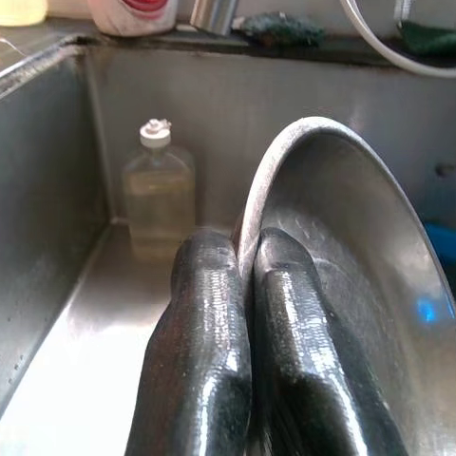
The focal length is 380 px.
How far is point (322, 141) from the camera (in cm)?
15.9
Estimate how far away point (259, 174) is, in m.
0.105
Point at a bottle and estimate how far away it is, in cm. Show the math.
Position in the image: (160, 176)
Edges: (123, 190), (194, 190)
Span in pixels = 194 - 123 = 71 px
Physical span ~ 7.2 cm
Distance from the camera = focal length * physical span / span in pixels = 380 * 7.2 / 71 = 38.5 cm
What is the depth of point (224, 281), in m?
0.071
